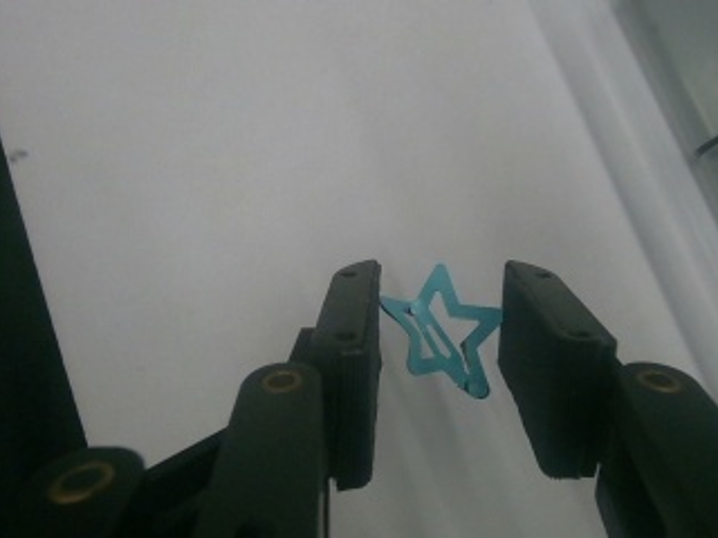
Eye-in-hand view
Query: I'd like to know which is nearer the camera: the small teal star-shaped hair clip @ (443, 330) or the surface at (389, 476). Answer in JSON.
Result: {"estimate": "small teal star-shaped hair clip @ (443, 330)"}
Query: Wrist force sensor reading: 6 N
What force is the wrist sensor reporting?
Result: The wrist sensor is reporting a force of 6 N.
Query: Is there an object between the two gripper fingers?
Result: Yes, there is.
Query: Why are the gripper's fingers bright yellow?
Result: They aren't yellow; they're black or dark grey.
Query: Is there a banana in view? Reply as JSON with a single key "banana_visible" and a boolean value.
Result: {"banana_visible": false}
